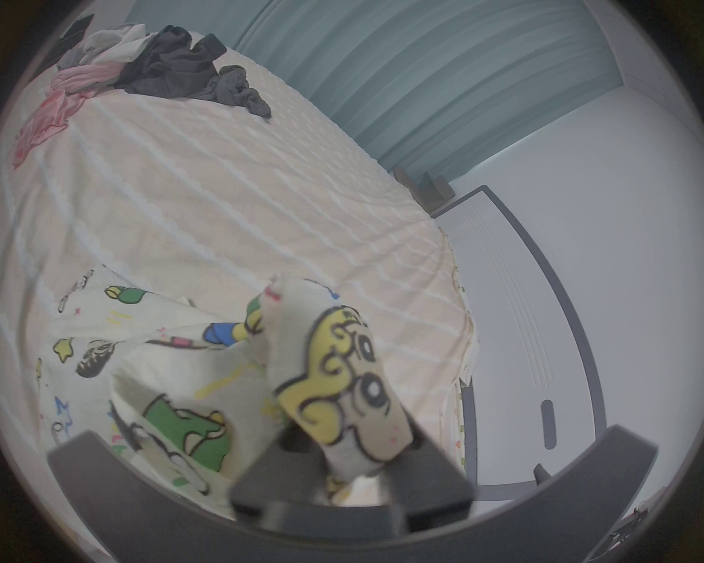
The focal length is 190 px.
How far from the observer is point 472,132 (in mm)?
974

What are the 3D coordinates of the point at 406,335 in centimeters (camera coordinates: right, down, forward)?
(11.1, 10.9, 36.9)

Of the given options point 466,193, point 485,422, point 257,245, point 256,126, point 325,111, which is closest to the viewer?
point 257,245

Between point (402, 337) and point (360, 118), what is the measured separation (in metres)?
1.314

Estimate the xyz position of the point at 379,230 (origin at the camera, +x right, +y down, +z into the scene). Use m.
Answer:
(0.078, -0.141, 0.510)

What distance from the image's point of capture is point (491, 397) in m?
0.500

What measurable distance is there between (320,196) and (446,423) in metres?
0.652

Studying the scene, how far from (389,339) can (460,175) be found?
1495 millimetres

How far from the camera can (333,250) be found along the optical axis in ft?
1.166

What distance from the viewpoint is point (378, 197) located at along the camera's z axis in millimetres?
641

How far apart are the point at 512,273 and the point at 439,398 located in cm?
62.9

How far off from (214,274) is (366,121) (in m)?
1.333

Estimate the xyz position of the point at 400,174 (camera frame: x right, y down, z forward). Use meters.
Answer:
(0.370, -0.797, 1.271)

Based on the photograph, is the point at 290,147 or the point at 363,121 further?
the point at 363,121

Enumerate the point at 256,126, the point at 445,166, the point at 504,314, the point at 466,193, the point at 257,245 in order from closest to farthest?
1. the point at 257,245
2. the point at 256,126
3. the point at 504,314
4. the point at 466,193
5. the point at 445,166

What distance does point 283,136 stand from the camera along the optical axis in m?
0.417

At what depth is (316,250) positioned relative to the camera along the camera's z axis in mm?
325

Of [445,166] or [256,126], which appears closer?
[256,126]

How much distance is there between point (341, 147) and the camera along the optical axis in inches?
26.38

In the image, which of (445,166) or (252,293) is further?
(445,166)

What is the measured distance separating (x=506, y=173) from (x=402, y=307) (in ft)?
4.143

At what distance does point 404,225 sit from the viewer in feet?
1.918

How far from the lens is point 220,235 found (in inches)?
8.40
